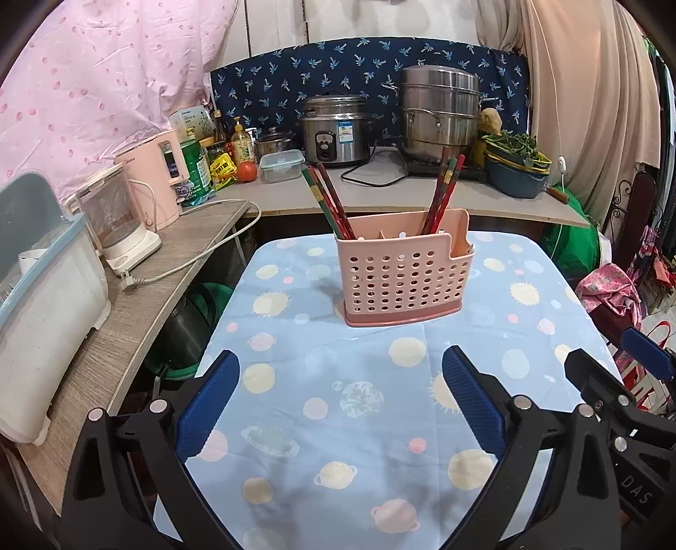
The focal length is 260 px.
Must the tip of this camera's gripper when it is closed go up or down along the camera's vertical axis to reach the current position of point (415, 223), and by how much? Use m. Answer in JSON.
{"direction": "up", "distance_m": 0.105}

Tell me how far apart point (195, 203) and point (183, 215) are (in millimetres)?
108

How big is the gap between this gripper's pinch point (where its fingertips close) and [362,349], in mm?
227

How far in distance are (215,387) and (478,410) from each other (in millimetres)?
99

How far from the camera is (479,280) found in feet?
1.385

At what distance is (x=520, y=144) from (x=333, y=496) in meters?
0.866

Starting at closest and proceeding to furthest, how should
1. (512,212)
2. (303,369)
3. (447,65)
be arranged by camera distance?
(303,369) → (512,212) → (447,65)

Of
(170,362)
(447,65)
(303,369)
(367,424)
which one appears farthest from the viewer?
(447,65)

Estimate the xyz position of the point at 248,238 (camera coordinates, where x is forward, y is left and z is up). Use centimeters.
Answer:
(79.3, 29.0, 11.4)

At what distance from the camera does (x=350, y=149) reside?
809 mm

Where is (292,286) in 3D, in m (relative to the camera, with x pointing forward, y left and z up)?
(0.462, 0.084, -0.022)

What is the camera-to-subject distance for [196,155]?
2.144 ft

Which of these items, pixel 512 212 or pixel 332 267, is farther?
pixel 512 212

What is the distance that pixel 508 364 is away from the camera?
288mm

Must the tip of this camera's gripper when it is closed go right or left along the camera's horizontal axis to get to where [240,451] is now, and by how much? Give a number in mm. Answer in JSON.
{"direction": "left", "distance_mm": 115}

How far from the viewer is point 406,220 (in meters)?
0.341

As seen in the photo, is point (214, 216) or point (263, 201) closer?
point (214, 216)

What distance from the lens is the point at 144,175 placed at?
1.568 feet

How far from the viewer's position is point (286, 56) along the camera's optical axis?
795mm

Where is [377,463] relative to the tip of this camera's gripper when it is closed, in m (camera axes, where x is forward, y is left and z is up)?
(0.093, -0.042, -0.168)

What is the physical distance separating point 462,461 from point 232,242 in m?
0.704

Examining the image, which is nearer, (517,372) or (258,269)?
(517,372)

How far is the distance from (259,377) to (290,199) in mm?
494

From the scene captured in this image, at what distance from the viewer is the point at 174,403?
6.7 cm

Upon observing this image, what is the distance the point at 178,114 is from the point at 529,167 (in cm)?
125.4

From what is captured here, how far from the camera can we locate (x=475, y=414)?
7.6 cm

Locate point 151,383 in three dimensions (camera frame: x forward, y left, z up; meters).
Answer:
(0.475, 0.463, -0.269)
